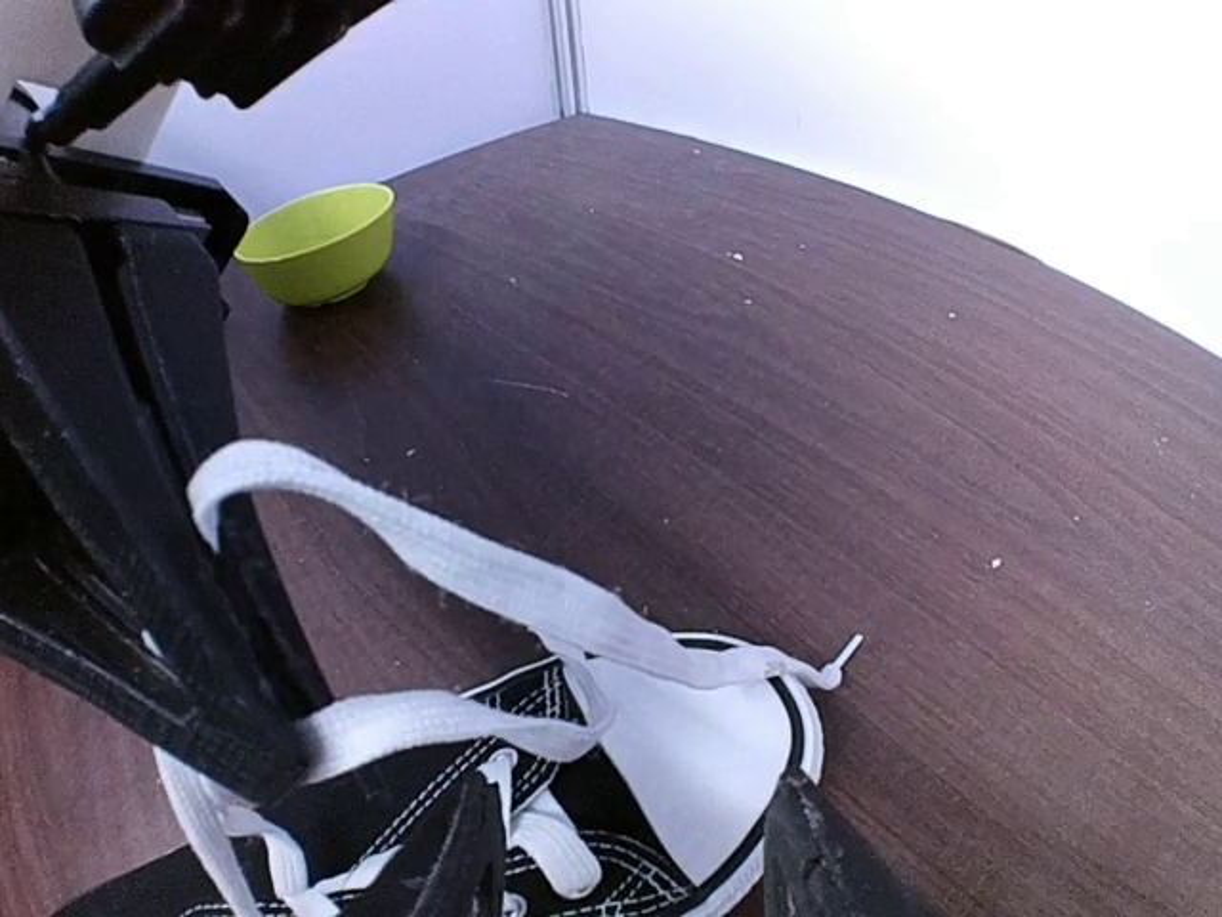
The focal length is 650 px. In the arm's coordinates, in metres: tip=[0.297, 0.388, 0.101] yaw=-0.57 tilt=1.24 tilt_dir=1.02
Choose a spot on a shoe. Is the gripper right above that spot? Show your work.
Shoe: pixel (625, 759)
Going straight down, the gripper lands at: (643, 859)
Gap right in the picture: about -0.003 m
Gap up in the picture: about 0.024 m
Picture right, in the arm's axes = (cos(yaw), sin(yaw)) = (cos(-0.57), sin(-0.57)) = (0.842, -0.540)
Picture up, in the arm's axes = (-sin(yaw), cos(yaw)) = (0.540, 0.842)
Move = gap right * picture right + gap up * picture up = -0.003 * (0.842, -0.540) + 0.024 * (0.540, 0.842) = (0.010, 0.022) m
New position = tip + move = (0.297, 0.388) + (0.010, 0.022) = (0.307, 0.410) m
Length of the move = sqrt(0.010^2 + 0.022^2) = 0.024 m
Lined up (within 0.02 m)? 0.024 >= 0.02, so no
